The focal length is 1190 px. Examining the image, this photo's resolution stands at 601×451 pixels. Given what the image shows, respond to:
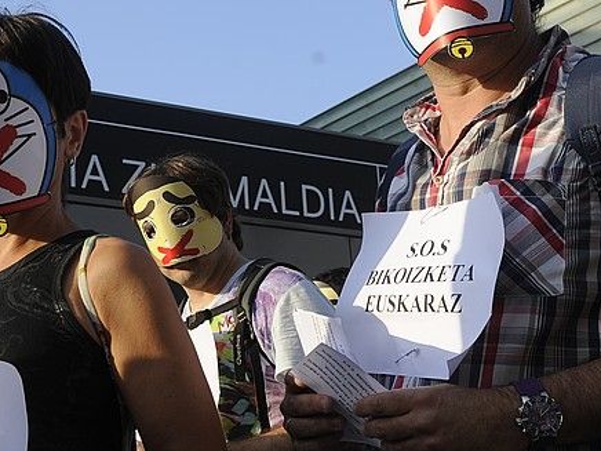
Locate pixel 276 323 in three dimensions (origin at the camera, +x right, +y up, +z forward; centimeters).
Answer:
(-4, -15, 181)

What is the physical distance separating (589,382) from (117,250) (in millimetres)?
670

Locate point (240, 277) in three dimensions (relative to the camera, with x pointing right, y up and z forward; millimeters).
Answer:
(-160, -139, 3158)

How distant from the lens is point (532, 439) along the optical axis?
158 cm

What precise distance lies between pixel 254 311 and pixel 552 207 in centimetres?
139

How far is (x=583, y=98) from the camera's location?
179 cm

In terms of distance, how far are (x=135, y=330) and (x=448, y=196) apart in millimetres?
548

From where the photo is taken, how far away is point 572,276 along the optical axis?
5.64 feet

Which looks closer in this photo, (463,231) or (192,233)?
(463,231)

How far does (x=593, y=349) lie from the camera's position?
172 centimetres

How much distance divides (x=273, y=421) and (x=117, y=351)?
1.30 m

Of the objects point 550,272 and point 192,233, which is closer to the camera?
point 550,272

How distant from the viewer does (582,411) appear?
5.22 ft

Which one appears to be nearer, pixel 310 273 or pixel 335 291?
pixel 335 291

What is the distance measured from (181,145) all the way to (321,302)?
836 cm

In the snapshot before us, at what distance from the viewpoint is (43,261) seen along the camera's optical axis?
1.76m

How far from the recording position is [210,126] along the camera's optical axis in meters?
10.6

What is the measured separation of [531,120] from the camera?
6.07ft

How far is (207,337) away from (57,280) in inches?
52.1

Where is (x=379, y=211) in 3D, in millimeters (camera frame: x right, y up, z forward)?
(128, 22, 2020)

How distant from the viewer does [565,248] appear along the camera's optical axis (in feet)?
5.63

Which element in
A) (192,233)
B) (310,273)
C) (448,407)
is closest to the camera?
(448,407)

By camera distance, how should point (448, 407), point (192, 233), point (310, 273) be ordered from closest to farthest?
point (448, 407)
point (192, 233)
point (310, 273)
